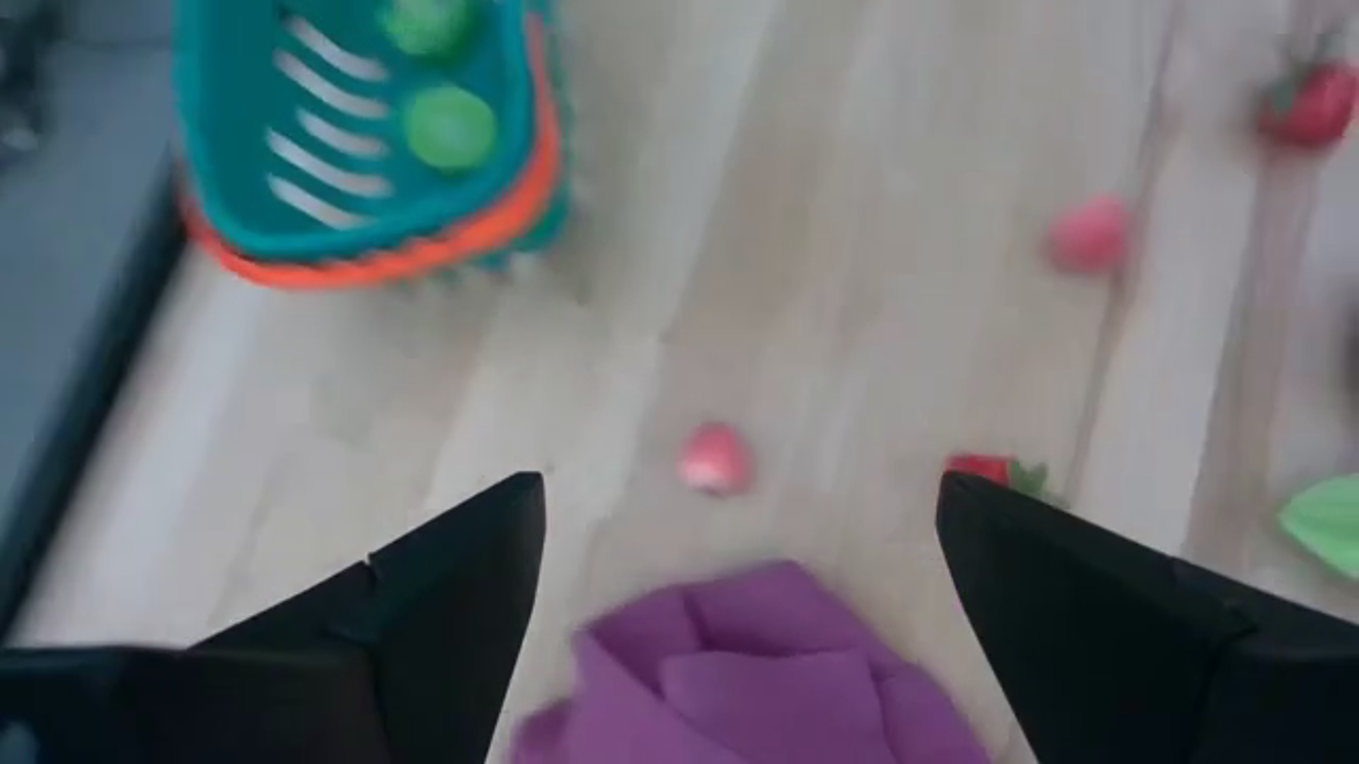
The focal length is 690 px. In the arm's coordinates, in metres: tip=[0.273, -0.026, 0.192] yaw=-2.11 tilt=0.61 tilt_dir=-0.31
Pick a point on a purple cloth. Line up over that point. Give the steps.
Purple cloth: at (733, 669)
Where the gripper would land: (781, 540)
Error right in the image ~ -0.018 m
Error up in the image ~ -0.047 m
Image right, in the arm's axes = (cos(yaw), sin(yaw)) = (cos(-2.11), sin(-2.11)) = (-0.513, -0.858)
Image up, in the arm's axes = (-sin(yaw), cos(yaw)) = (0.858, -0.513)
Move = error right * image right + error up * image up = -0.018 * (-0.513, -0.858) + (-0.047) * (0.858, -0.513) = (-0.031, 0.040) m
New position = tip + move = (0.273, -0.026) + (-0.031, 0.040) = (0.242, 0.014) m
Length of the move = sqrt((-0.031)**2 + 0.040**2) = 0.051 m
Lined up before moving (within 0.02 m)? 0.051 >= 0.02, so no
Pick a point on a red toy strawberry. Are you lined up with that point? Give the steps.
Red toy strawberry: at (1304, 115)
Where the gripper would land: (781, 540)
Error right in the image ~ 0.222 m
Error up in the image ~ 0.169 m
Image right, in the arm's axes = (cos(yaw), sin(yaw)) = (cos(-2.11), sin(-2.11)) = (-0.513, -0.858)
Image up, in the arm's axes = (-sin(yaw), cos(yaw)) = (0.858, -0.513)
Move = error right * image right + error up * image up = 0.222 * (-0.513, -0.858) + 0.169 * (0.858, -0.513) = (0.031, -0.277) m
New position = tip + move = (0.273, -0.026) + (0.031, -0.277) = (0.304, -0.303) m
Length of the move = sqrt(0.031**2 + (-0.277)**2) = 0.279 m
Lined up (within 0.02 m)? 0.279 >= 0.02, so no
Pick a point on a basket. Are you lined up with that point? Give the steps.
Basket: at (319, 209)
Where the gripper would land: (781, 540)
Error right in the image ~ -0.232 m
Error up in the image ~ 0.169 m
Image right, in the arm's axes = (cos(yaw), sin(yaw)) = (cos(-2.11), sin(-2.11)) = (-0.513, -0.858)
Image up, in the arm's axes = (-sin(yaw), cos(yaw)) = (0.858, -0.513)
Move = error right * image right + error up * image up = -0.232 * (-0.513, -0.858) + 0.169 * (0.858, -0.513) = (0.264, 0.112) m
New position = tip + move = (0.273, -0.026) + (0.264, 0.112) = (0.537, 0.086) m
Length of the move = sqrt(0.264**2 + 0.112**2) = 0.287 m
Lined up (within 0.02 m)? 0.287 >= 0.02, so no
